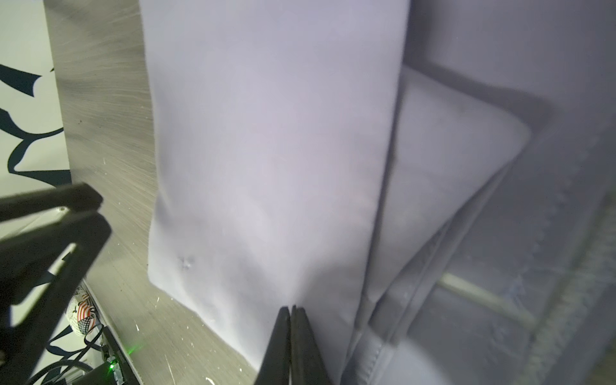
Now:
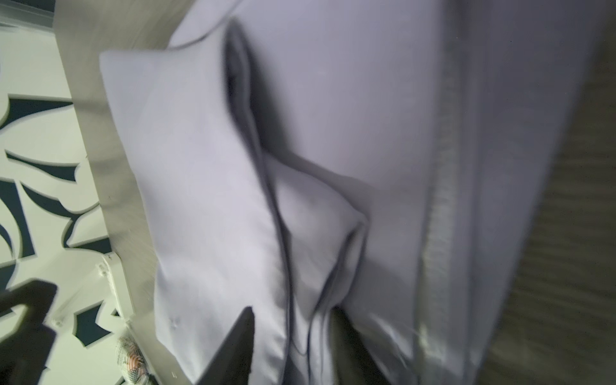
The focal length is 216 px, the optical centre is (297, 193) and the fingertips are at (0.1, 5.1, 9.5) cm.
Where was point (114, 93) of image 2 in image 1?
out of view
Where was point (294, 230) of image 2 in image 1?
[402, 153]
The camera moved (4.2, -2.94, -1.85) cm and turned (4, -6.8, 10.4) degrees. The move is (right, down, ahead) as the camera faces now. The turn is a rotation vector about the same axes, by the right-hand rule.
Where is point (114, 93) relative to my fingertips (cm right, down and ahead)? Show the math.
Match in image 1: out of view, so can't triangulate
Depth ≈ 13.4 cm
Right of the camera ≈ -11.3 cm
Down from the camera ≈ -5.8 cm
Offset = (right, down, depth) − fingertips = (-11.3, -5.8, 13.4) − (0.1, 5.1, 9.5) = (-11.4, -10.9, 3.9) cm
Is that point where the fingertips would close? no
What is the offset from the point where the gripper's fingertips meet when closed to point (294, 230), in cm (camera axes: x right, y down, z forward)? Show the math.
Match in image 1: (402, 153)
Lens distortion: small
Corrected for the turn = (402, 153) rotated by (-4, 6.8, -10.4) degrees = (426, 145)
Parallax in x = 426 − 294 = 132 px
Pixels from centre = 426 − 297 = 129 px
Depth = (focal length × move right − pixels from centre × move ahead) ÷ parallax = (216 × 4.2 − 129 × (-1.85)) ÷ 132 = (907.2 − (-238.65)) ÷ 132 = 1145.85 ÷ 132 = 8.7 cm
Right of the camera = (x − centre x) × depth ÷ focal length = (294 − 297) × 8.7 ÷ 216 = -0.1 cm
Down from the camera = (y − centre y) × depth ÷ focal length = (230 − 193) × 8.7 ÷ 216 = 1.5 cm
Offset = (right, down, depth) − fingertips = (-0.1, 1.5, 8.7) − (0.1, 5.1, 9.5) = (-0.2, -3.6, -0.8) cm
Is that point where the fingertips would close? no
